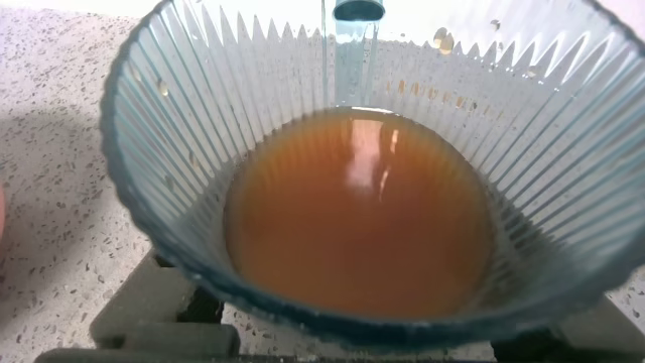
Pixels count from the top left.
Q: what's the real distance the spot at column 103, row 301 to the handle @ column 355, row 40
(Unit: millimetres) Answer in JSON.
A: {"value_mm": 148}
Q: Answer this for the image: the spot at column 123, row 210 closer to the camera than the handle @ column 355, row 40? Answer in JSON.
A: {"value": false}
Q: What's the depth of the spot at column 103, row 301 in this frame, in millimetres? Answer in JSON.
A: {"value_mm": 136}
